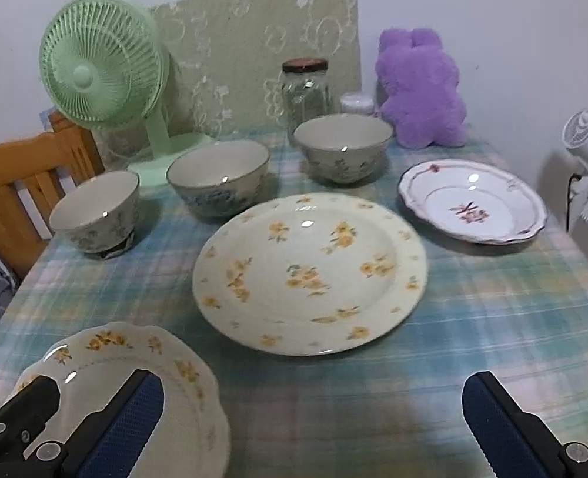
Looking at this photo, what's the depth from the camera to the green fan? Approximately 38.0 cm.
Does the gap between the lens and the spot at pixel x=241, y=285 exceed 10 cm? Yep.
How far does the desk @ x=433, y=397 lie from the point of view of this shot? 22.8 cm or so.
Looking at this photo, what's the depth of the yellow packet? This image doesn't seem to have a yellow packet in it.
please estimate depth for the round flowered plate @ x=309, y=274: The camera is 33.7 cm from the round flowered plate @ x=309, y=274.
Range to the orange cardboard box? I can't find the orange cardboard box in this picture.
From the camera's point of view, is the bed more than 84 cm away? I'd need a view that shows the bed, and this one doesn't.
